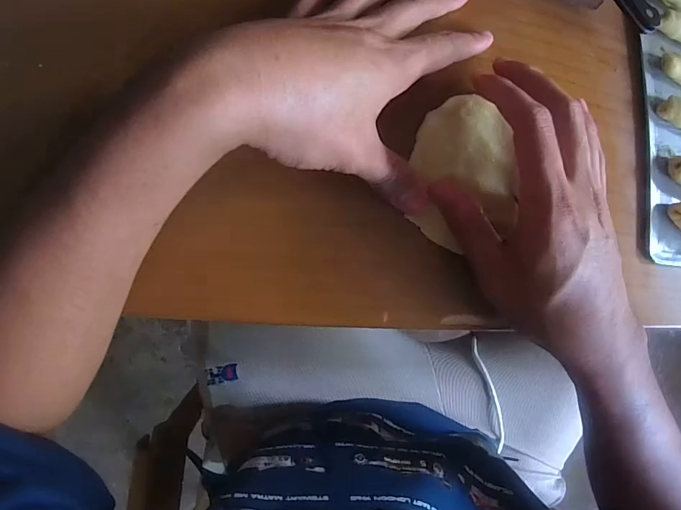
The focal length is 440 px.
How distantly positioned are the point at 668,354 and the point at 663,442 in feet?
4.107

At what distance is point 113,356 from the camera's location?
1044 millimetres

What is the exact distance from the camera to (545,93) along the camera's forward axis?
8.13 inches

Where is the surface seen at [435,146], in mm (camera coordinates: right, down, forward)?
(55, -66, 256)

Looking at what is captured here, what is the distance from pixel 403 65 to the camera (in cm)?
20.3

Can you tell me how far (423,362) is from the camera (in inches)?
18.83

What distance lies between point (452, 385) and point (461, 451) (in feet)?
0.509

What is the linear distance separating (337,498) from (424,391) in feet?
0.794

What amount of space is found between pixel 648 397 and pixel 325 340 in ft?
1.102

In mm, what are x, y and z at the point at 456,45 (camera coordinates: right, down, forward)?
(62, -121, 227)

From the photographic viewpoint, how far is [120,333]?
1.053 m

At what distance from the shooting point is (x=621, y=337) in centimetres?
20.3

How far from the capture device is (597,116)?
0.273m

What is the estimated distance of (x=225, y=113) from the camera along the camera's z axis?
0.152m

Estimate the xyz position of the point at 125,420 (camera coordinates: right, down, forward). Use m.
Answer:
(-0.596, 0.425, 1.037)

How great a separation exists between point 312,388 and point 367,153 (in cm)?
29.8

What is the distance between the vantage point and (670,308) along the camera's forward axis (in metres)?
0.281
